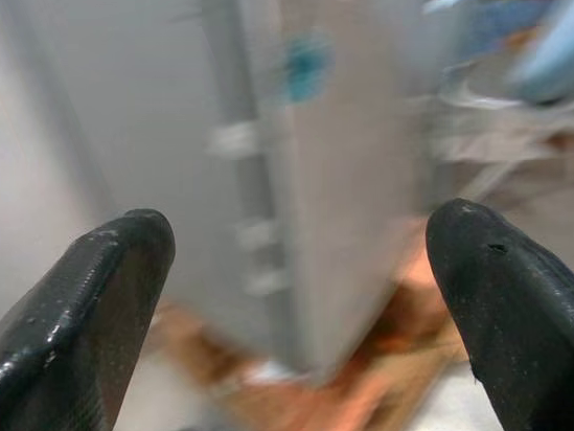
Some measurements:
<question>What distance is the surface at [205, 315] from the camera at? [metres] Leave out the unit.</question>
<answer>0.821</answer>
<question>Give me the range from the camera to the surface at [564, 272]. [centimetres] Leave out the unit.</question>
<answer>6.8</answer>
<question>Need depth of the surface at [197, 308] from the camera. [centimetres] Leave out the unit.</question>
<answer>82.5</answer>
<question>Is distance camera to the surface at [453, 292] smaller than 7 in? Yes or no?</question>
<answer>yes</answer>
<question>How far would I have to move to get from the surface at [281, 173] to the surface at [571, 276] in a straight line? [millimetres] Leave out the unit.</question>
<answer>384</answer>
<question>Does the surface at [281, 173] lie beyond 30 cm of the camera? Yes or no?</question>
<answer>yes</answer>
